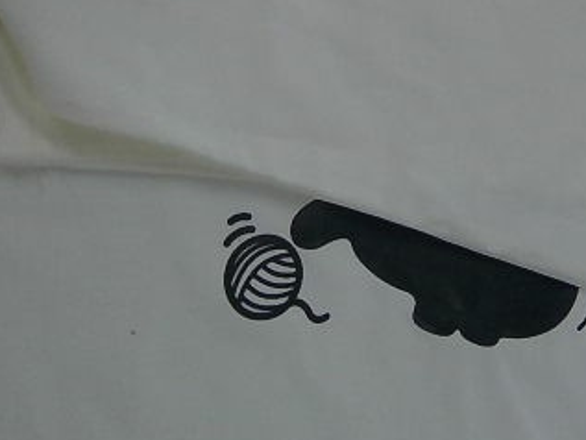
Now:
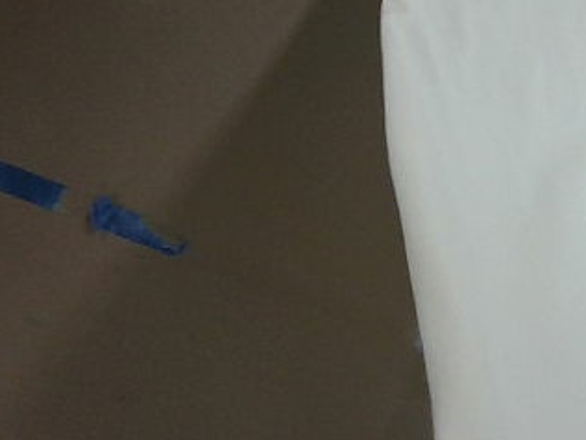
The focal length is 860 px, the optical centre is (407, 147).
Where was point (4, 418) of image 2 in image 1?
out of view
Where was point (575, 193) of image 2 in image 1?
out of view
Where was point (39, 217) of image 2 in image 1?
out of view
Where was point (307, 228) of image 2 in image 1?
out of view
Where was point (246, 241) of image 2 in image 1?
out of view
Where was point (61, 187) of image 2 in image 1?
out of view
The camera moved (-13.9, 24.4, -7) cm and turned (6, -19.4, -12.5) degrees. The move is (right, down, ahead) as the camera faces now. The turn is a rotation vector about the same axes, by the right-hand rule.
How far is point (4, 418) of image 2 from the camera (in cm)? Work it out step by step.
Same point in image 1: out of view, so can't triangulate
Depth by eye ~ 30.7 cm
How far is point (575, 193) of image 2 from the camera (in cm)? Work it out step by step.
Same point in image 1: out of view, so can't triangulate
Depth by eye ~ 33.4 cm
